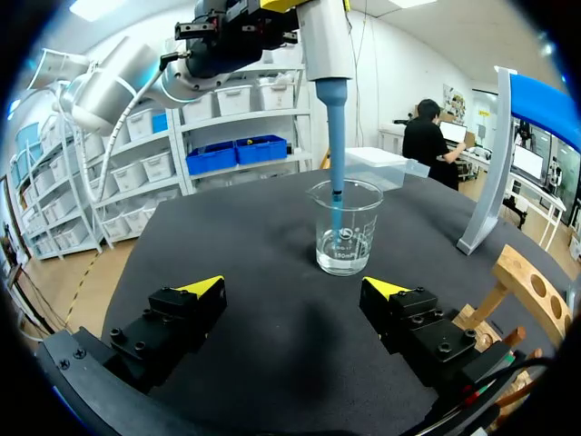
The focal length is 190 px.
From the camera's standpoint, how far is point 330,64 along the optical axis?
0.09m

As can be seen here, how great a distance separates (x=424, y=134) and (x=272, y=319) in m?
1.58

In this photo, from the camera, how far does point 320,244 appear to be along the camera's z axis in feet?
0.59

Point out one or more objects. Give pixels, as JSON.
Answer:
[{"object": "beaker", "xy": [345, 238]}]

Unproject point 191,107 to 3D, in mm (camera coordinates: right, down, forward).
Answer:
(-829, -838, 1210)

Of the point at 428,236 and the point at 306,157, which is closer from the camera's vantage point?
the point at 428,236

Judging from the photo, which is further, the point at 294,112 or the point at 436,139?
the point at 294,112

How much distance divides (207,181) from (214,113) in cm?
67.7

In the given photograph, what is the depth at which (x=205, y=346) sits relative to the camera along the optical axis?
0.12 meters

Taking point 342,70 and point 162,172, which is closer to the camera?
point 342,70

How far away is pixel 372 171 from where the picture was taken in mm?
332

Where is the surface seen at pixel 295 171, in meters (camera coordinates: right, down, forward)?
(0.013, -0.471, 2.181)

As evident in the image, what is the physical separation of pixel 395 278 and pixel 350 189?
104mm

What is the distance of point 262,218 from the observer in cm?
29.7

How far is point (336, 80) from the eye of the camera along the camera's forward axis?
9.8 cm

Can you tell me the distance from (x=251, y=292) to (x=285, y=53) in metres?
1.75

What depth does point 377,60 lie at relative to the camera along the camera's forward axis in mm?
1888

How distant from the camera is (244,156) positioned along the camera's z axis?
1456 millimetres
